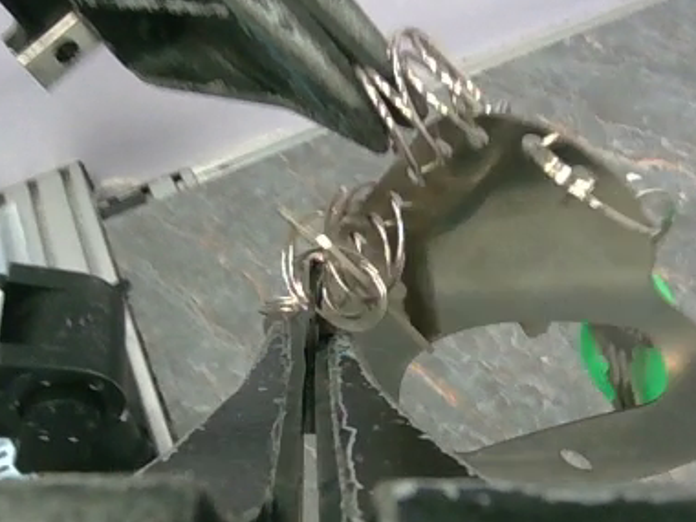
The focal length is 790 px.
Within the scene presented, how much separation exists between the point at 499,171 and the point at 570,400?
373 mm

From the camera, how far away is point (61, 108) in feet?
2.175

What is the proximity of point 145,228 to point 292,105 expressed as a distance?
1.660 ft

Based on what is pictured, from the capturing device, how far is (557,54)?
0.721 m

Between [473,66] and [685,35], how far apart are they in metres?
0.191

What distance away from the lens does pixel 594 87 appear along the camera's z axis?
682 mm

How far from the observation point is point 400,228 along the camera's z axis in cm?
14.2

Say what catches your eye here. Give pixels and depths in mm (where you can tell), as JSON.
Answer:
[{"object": "wire rings", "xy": [427, 99]}, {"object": "green tag", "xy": [619, 356]}, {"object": "flat grey fob", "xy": [546, 237], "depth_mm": 143}]

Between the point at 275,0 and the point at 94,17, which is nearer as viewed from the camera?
the point at 275,0

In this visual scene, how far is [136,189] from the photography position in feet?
2.275

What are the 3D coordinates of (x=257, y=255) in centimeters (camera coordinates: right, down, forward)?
(-6.9, -0.4, 59.8)

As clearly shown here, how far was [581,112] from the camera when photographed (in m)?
0.661

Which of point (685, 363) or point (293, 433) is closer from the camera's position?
point (293, 433)

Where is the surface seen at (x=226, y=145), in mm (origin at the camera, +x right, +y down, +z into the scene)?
(-114, -108, 735)

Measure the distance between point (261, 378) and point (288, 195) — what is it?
1.746ft

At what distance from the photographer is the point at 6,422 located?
0.379m

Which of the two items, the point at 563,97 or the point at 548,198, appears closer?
the point at 548,198

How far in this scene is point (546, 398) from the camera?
1.595ft
